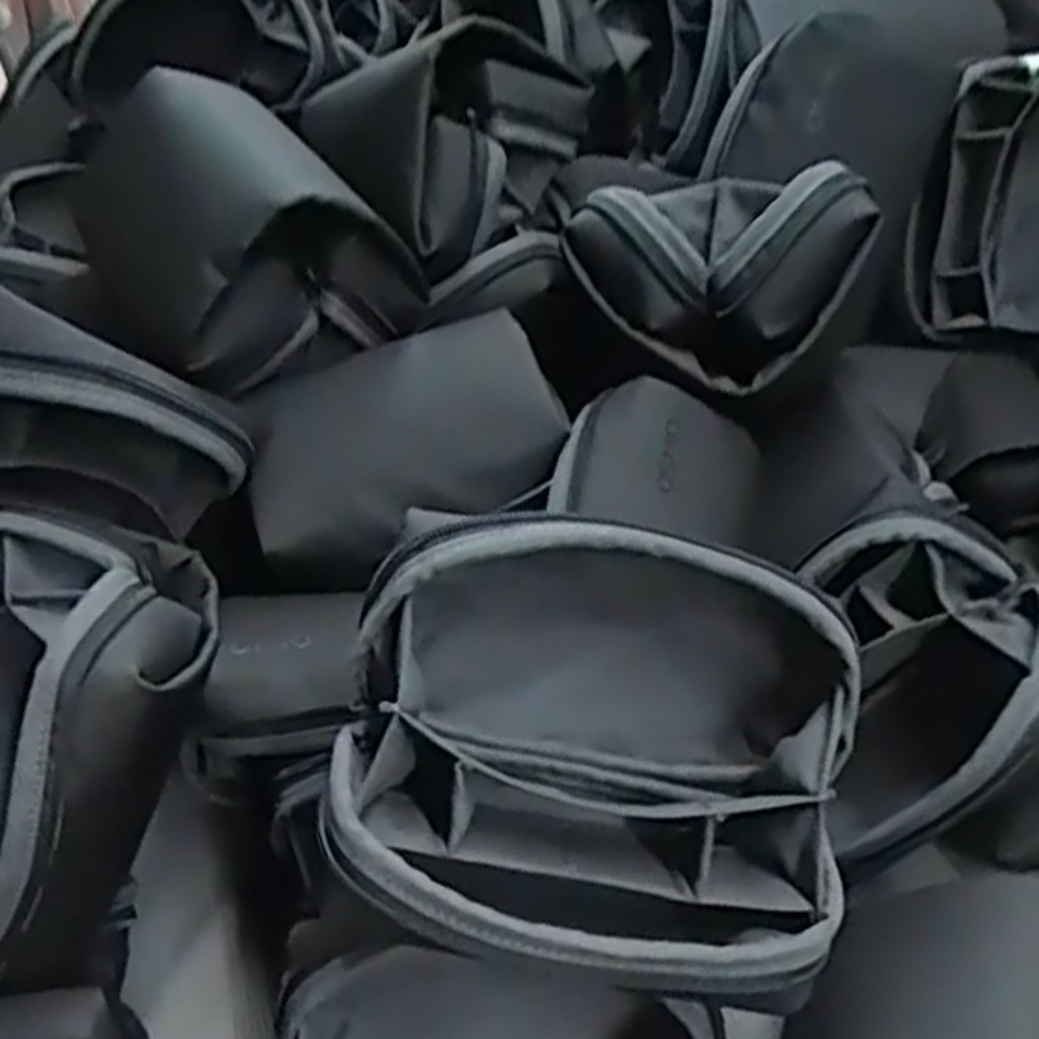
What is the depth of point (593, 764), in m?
0.293
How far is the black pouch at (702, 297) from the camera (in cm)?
49.8
